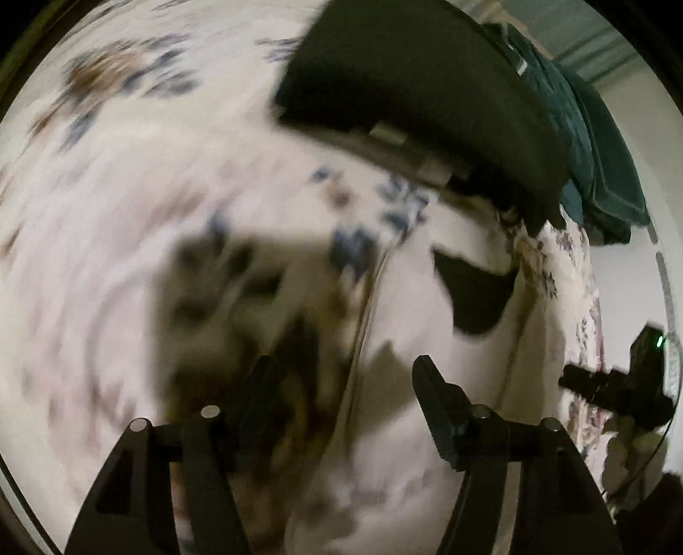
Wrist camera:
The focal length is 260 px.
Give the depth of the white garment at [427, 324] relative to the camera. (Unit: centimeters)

Around 18.5 centimeters

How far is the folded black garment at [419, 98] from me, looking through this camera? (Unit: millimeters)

Around 123 millimeters

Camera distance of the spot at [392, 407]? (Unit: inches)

Around 6.1 inches

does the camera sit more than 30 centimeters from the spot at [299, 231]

No

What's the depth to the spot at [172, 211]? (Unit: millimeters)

Around 123 millimeters

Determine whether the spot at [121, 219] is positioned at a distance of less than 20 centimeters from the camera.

Yes

